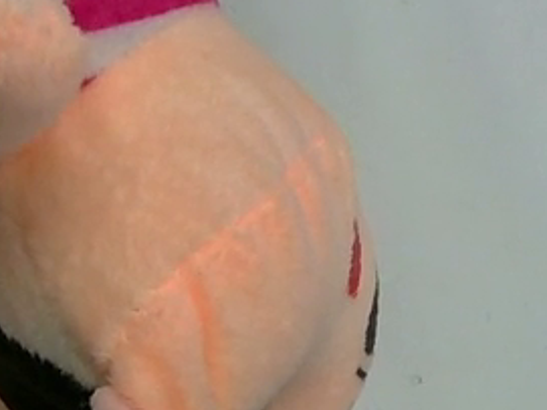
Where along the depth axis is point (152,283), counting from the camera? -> 10.7 cm
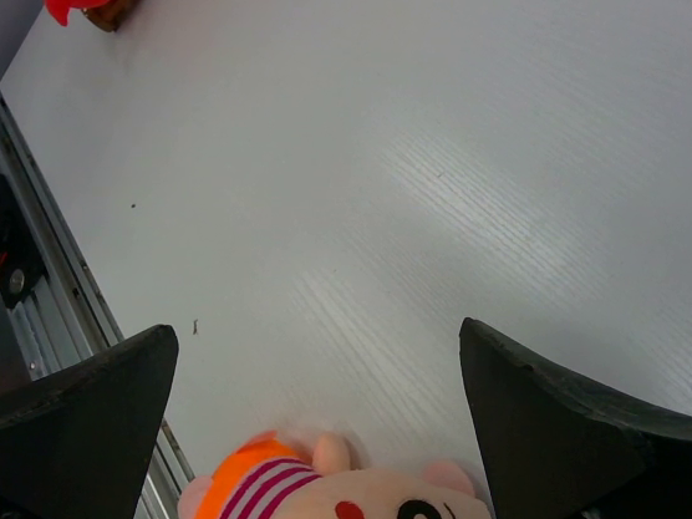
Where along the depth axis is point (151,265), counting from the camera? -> 44.3 cm
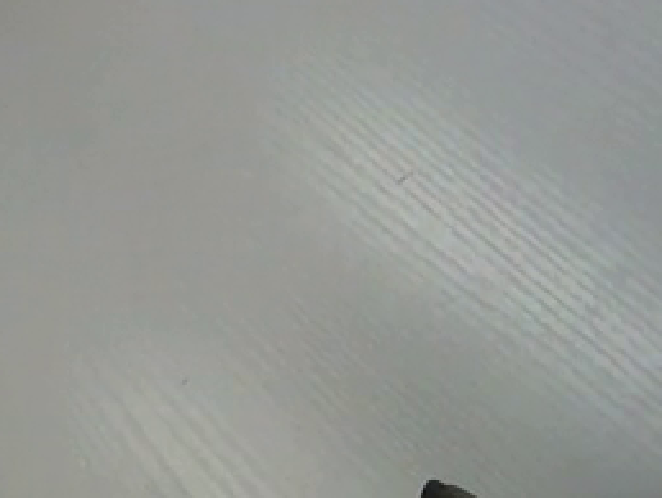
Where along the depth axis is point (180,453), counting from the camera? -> 32.5 cm
